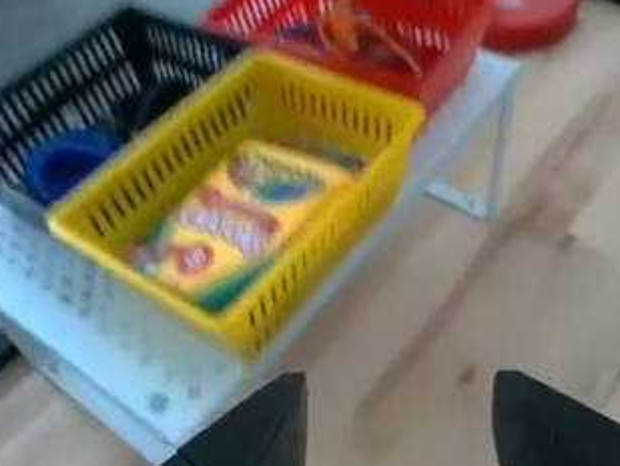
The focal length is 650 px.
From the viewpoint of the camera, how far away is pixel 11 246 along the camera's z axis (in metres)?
0.373

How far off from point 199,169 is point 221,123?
0.028 metres

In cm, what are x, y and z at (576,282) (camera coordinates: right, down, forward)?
(19.8, 3.7, 47.1)

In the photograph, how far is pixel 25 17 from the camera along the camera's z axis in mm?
2610

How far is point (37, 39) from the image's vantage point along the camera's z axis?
8.164 feet

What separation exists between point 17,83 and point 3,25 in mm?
2510

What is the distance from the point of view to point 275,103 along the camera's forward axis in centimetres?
37.6

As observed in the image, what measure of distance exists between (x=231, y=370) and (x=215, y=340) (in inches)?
0.78

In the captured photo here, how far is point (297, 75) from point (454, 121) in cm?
10.5

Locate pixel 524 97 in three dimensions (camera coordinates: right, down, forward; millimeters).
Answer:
(204, -128, 615)

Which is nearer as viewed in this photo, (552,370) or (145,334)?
(145,334)

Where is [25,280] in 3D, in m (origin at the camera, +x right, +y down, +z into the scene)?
(-0.152, 0.026, 0.355)

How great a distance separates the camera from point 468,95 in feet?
1.354

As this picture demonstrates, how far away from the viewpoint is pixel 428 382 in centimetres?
43.3

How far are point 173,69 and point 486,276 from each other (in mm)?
265

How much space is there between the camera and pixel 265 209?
31.3 cm

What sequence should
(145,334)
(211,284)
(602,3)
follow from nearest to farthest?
1. (211,284)
2. (145,334)
3. (602,3)

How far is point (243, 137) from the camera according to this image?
375 mm

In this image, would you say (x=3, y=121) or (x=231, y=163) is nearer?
(x=231, y=163)

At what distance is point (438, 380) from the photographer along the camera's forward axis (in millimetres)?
433

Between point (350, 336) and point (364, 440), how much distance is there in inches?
3.19

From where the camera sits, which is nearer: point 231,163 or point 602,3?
point 231,163

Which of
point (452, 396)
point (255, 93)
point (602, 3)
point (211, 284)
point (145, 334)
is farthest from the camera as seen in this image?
point (602, 3)
